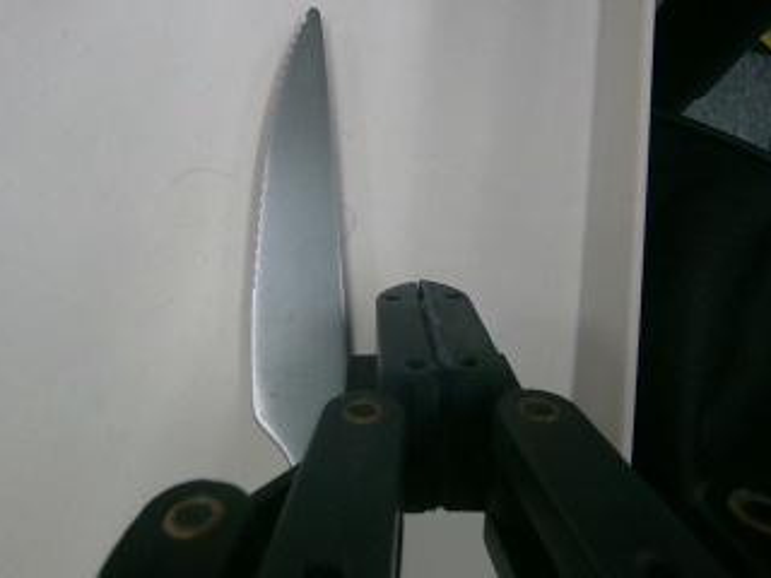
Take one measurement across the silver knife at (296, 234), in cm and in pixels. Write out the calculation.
True span ≈ 1.9 cm
Edges: (258, 236), (337, 233)
Span in the image = √((337 − 258)² + (236 − 233)²) = 79 px
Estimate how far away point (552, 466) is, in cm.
5.9
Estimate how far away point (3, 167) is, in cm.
12.1
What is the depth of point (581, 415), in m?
0.069
